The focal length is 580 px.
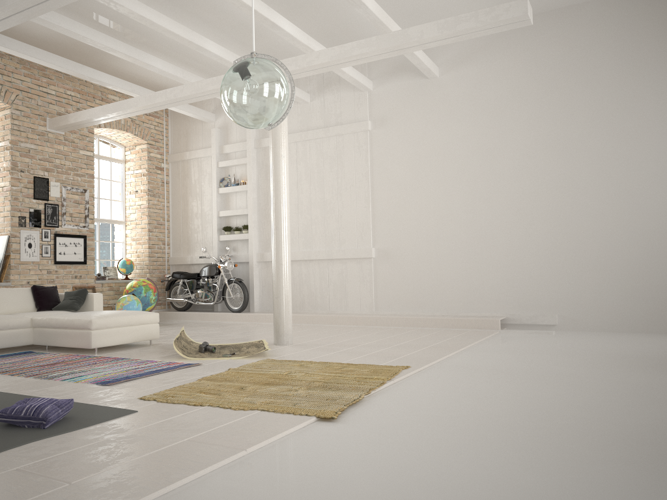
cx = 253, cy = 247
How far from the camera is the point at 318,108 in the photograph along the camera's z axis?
10779mm

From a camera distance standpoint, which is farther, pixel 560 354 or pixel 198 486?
pixel 560 354

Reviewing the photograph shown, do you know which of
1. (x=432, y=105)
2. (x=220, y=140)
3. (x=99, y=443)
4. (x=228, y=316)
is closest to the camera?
(x=99, y=443)

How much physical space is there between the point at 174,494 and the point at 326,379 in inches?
100

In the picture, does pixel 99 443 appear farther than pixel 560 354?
No

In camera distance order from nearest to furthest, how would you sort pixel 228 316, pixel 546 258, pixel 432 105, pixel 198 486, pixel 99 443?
pixel 198 486 < pixel 99 443 < pixel 546 258 < pixel 432 105 < pixel 228 316

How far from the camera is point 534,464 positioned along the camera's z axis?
2650mm

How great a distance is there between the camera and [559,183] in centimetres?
859

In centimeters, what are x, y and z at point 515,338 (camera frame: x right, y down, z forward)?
(347, 121, 770)

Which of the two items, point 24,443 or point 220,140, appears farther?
point 220,140

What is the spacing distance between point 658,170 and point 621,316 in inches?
81.1

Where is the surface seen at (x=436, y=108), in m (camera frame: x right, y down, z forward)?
(3.03, -2.30, 9.62)

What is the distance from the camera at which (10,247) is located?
30.8 ft

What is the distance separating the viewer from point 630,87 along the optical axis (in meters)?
8.15

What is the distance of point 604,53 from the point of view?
8.33 metres

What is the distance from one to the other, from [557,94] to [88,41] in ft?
22.4

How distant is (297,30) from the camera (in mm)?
7936

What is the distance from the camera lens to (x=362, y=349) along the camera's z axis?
670 cm

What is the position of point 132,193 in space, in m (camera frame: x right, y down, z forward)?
(-2.57, -1.15, 12.34)

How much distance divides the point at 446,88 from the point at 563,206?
8.66 feet

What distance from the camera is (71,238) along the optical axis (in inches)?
409

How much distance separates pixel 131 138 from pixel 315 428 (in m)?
9.74

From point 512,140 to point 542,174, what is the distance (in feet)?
2.31
